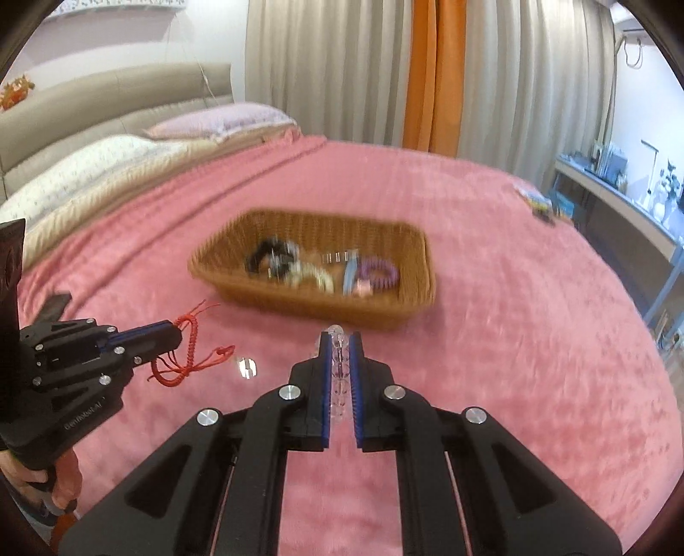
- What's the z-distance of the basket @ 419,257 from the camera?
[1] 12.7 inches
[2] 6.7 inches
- 1
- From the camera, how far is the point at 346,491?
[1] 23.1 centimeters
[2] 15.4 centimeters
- 2
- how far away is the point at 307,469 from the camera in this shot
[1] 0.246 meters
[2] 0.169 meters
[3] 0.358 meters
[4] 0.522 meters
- 2
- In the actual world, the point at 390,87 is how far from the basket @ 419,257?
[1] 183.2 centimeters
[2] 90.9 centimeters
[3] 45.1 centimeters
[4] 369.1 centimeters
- 1
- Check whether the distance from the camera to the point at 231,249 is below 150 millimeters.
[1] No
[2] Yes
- 1
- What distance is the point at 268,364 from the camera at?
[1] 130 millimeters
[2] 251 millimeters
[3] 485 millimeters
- 2
